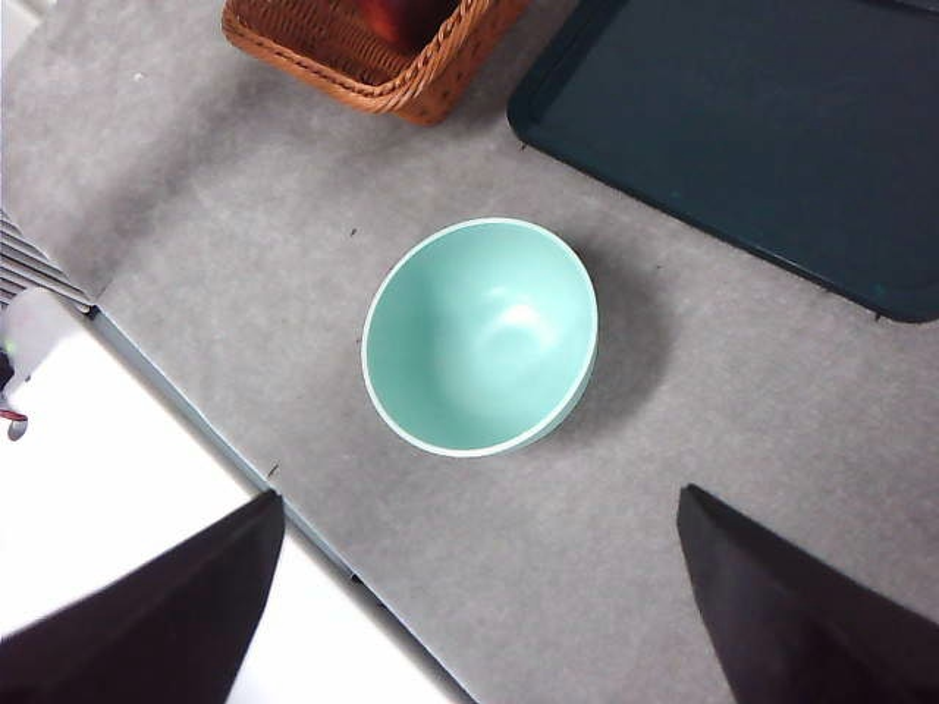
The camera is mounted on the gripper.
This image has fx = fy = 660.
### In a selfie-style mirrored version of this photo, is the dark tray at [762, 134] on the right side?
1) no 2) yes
1)

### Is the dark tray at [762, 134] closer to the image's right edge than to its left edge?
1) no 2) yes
2)

